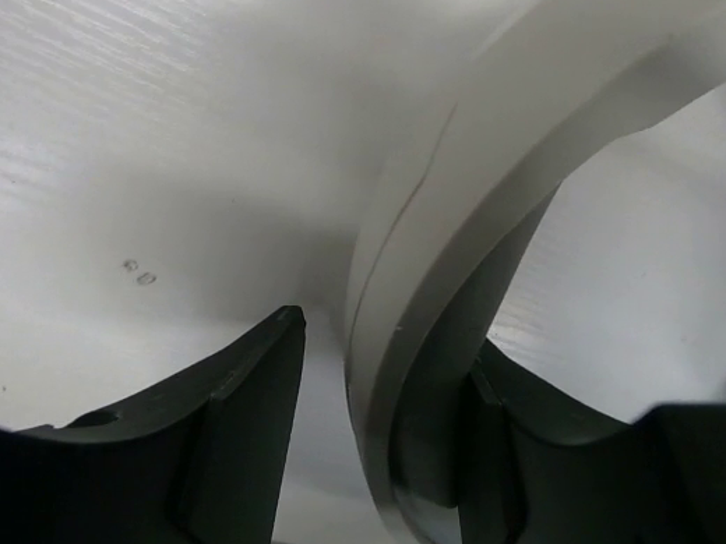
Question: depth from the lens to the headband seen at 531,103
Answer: 7.2 cm.

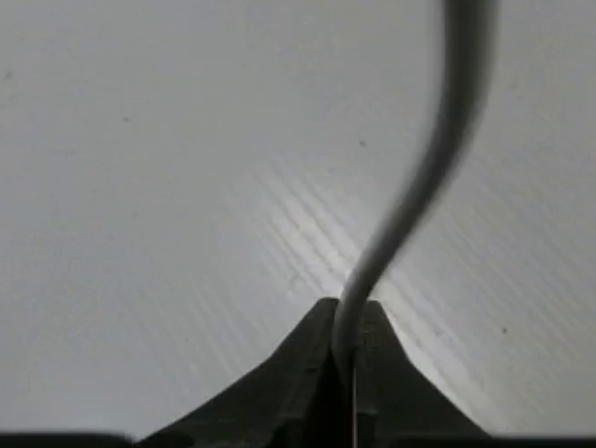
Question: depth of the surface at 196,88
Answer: 26.4 cm.

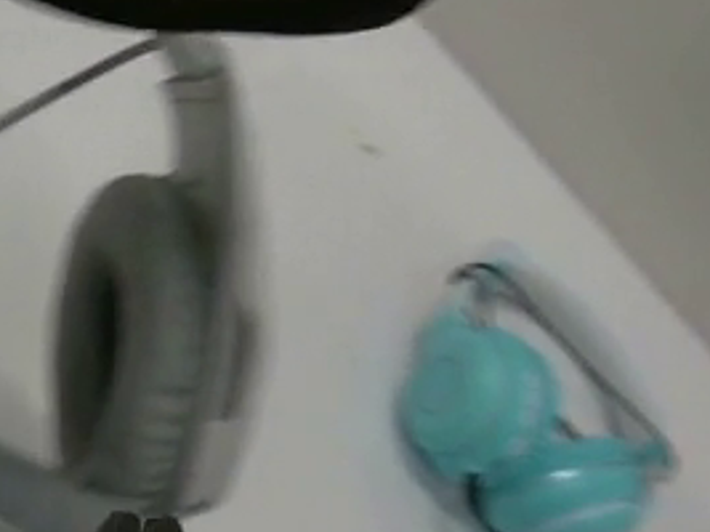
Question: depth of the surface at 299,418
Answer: 56.2 cm.

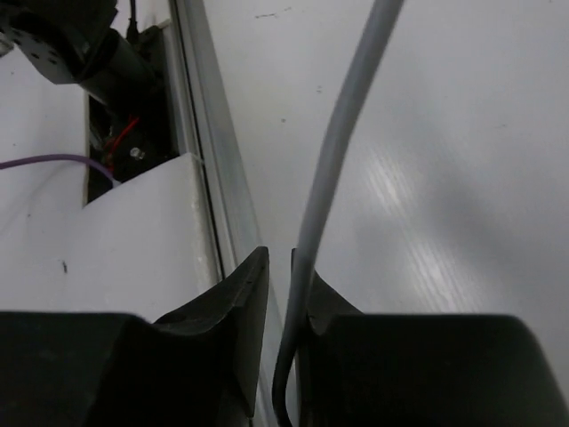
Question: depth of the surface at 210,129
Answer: 34.2 cm.

